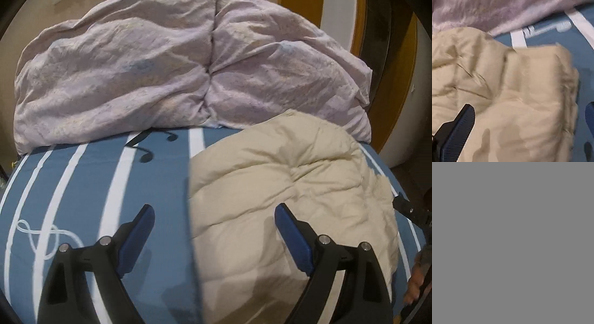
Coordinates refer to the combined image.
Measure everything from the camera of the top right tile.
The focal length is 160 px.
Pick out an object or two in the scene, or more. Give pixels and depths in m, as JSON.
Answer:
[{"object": "jacket", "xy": [491, 101], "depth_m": 0.171}]

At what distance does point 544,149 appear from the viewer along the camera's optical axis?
0.12 m

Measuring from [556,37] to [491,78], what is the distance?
17.0 cm

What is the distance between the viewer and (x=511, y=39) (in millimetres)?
338

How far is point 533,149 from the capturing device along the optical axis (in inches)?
4.81

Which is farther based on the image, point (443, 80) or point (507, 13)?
point (507, 13)

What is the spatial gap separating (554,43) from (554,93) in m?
0.16

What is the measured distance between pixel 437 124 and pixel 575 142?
14.8 centimetres

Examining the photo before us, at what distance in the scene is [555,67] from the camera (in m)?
0.16

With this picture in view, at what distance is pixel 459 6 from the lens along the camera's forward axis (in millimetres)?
332

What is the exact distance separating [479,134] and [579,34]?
0.769ft

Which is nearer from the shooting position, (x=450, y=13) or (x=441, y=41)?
(x=441, y=41)

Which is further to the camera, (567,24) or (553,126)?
(567,24)

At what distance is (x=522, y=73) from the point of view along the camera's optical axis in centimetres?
17.4

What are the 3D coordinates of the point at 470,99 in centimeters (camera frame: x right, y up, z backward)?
(-4.5, -2.0, -16.9)

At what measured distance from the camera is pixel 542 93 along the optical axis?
0.15 metres

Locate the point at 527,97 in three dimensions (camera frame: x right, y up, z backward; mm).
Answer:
(14, -16, -154)

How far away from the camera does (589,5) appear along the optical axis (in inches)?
12.25
